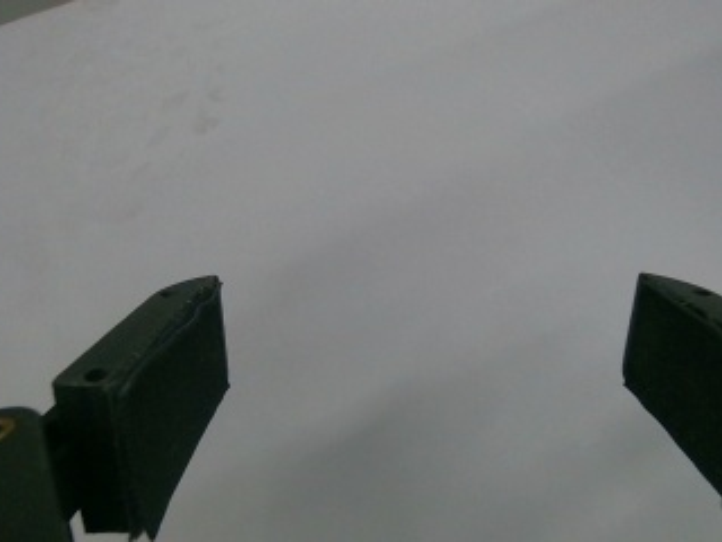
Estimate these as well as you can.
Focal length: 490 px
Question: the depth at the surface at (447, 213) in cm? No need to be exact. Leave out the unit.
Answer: 17

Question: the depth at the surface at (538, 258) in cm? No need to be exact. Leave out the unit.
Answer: 16

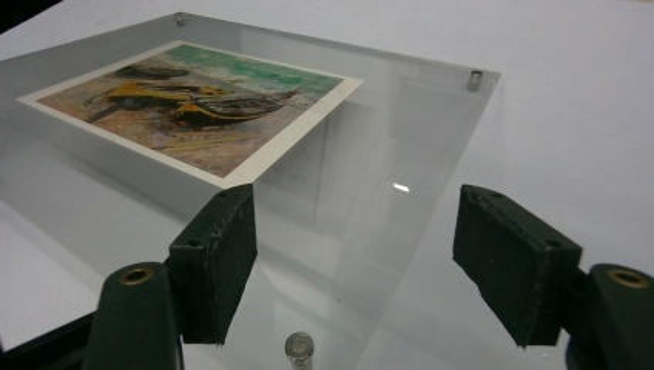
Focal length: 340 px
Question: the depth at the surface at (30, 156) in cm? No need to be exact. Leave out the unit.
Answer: 26

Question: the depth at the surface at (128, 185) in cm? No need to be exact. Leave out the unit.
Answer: 23

